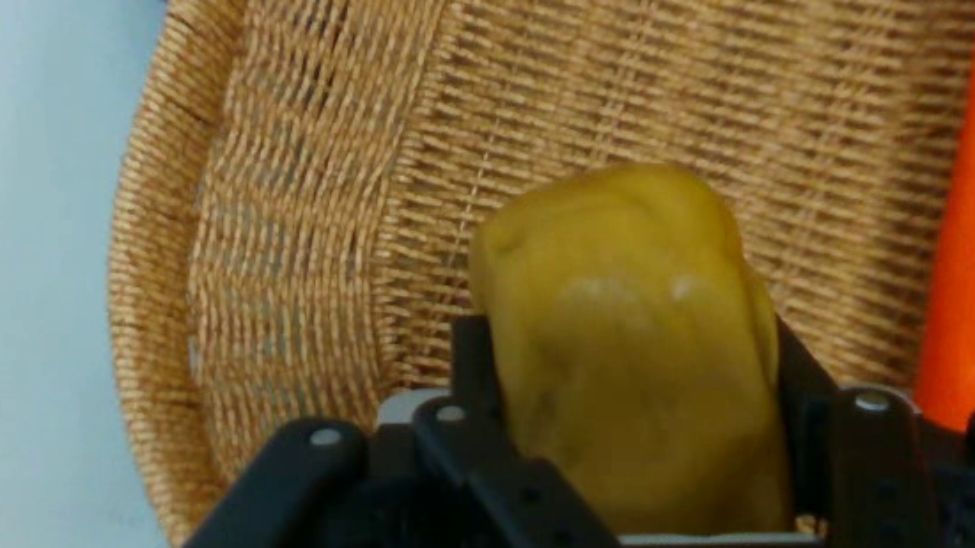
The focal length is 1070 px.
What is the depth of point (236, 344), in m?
0.30
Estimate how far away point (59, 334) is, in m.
0.39
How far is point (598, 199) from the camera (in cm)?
18.1
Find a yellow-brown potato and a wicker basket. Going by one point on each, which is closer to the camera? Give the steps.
Yellow-brown potato: pixel (616, 288), depth ≈ 16.7 cm
Wicker basket: pixel (428, 22), depth ≈ 32.7 cm
Depths: 16.7 < 32.7
Closer: yellow-brown potato
